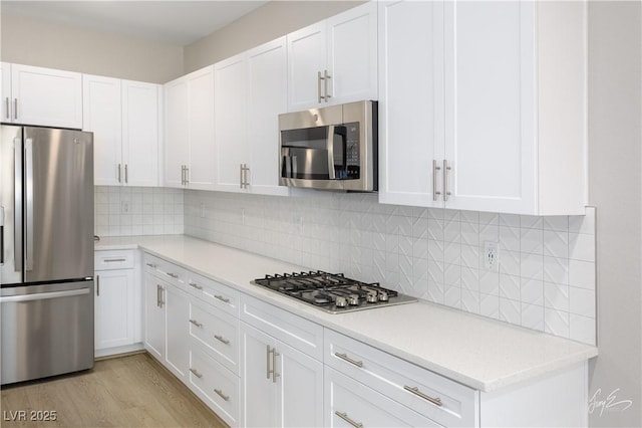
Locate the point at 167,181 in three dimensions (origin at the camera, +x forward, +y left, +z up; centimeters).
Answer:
(476, 138, 29)

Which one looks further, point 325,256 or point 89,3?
point 89,3

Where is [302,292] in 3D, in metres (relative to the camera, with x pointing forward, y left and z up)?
(2.60, 0.09, -0.39)

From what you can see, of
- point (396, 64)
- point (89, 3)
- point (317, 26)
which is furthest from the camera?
point (89, 3)

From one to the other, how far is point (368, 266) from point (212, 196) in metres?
2.27

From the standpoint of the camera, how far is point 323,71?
2.70 meters

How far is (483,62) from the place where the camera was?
6.10 ft

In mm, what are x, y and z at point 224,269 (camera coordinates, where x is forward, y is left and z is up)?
(3354, 614, -353)

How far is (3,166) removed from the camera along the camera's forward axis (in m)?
3.60

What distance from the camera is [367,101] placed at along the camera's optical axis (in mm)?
2336

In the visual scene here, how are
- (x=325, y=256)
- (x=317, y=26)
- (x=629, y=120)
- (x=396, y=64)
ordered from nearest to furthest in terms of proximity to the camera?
(x=629, y=120) < (x=396, y=64) < (x=317, y=26) < (x=325, y=256)

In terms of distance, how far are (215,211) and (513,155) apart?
10.9 ft

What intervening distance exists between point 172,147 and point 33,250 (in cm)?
144

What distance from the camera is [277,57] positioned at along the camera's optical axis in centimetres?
310

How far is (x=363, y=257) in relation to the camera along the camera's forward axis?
2.94m

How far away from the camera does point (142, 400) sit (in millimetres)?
3547

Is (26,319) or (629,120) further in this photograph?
(26,319)

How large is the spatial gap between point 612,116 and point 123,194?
4.26 metres

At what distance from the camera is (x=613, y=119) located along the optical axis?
5.91 ft

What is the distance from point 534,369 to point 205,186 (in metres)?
2.99

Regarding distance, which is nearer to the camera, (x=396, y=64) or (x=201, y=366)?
(x=396, y=64)

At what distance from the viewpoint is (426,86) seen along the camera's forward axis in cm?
209

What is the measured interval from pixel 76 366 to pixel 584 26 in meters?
3.91
